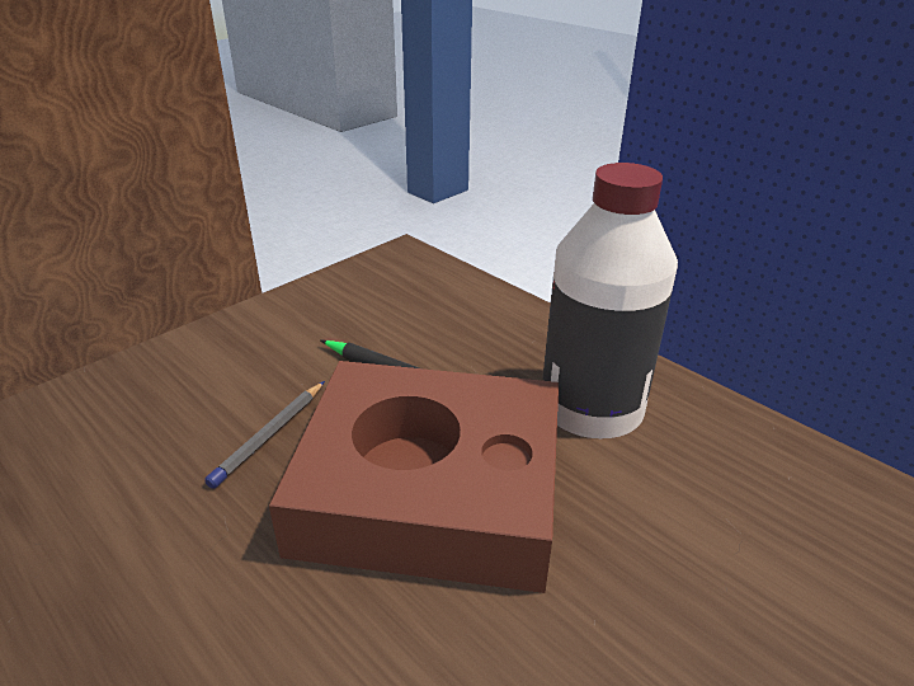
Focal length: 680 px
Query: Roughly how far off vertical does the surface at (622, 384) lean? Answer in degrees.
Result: 0 degrees
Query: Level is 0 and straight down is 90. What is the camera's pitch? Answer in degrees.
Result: 35 degrees
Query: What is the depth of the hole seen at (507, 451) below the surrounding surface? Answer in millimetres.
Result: 6 mm
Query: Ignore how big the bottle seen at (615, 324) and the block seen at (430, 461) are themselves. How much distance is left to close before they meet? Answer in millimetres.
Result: 5 mm
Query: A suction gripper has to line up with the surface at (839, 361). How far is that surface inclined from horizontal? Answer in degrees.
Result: 90 degrees
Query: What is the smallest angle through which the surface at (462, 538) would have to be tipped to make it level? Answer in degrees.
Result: 90 degrees
